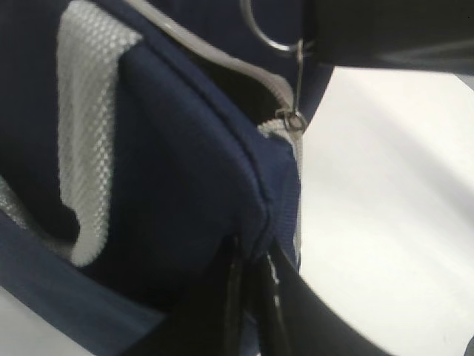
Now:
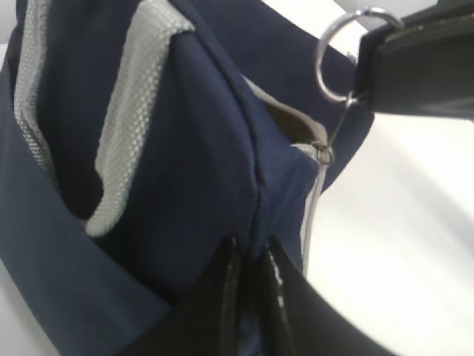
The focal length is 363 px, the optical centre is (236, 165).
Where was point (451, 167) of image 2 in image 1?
[442, 132]
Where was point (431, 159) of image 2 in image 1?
[421, 125]
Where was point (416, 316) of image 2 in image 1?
[412, 294]
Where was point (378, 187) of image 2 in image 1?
[366, 160]
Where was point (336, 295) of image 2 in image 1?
[327, 280]
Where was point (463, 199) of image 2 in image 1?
[455, 166]
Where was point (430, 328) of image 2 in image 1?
[427, 306]
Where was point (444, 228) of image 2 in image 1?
[436, 199]
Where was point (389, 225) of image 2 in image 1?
[379, 200]
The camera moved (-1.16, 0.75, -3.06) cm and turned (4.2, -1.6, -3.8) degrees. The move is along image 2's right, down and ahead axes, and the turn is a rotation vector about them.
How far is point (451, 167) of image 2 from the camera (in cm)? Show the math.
In image 1: (442, 132)
Lens distortion: small
With the camera's turn undone = (442, 132) rotated by (-4.2, 1.6, 3.8) degrees = (456, 173)
Parallax in y = 173 - 167 = 6 px, too small to triangulate
Depth ≈ 48.6 cm
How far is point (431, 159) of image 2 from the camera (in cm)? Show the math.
In image 1: (421, 125)
Lens distortion: small
With the camera's turn undone = (421, 125) rotated by (-4.2, 1.6, 3.8) degrees = (435, 164)
Parallax in y = 164 - 159 = 5 px, too small to triangulate
Depth ≈ 48.2 cm
